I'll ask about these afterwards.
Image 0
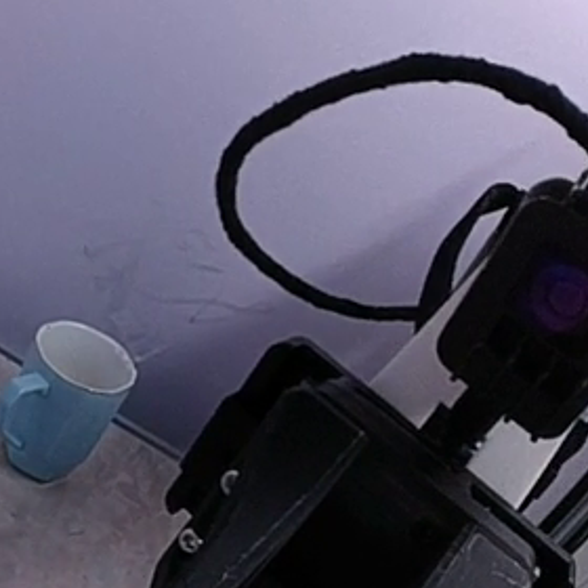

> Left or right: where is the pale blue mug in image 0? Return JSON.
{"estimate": "left"}
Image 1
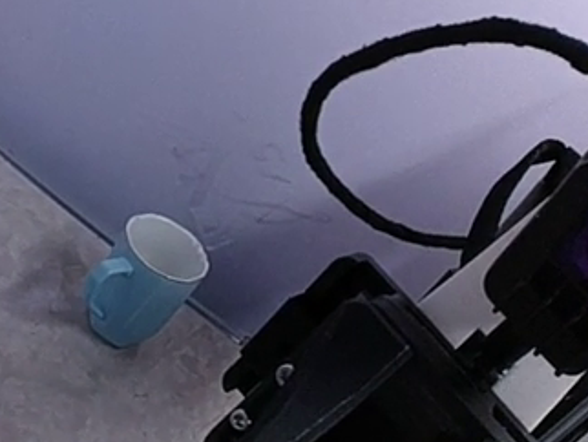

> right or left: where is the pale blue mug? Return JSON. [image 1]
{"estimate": "left"}
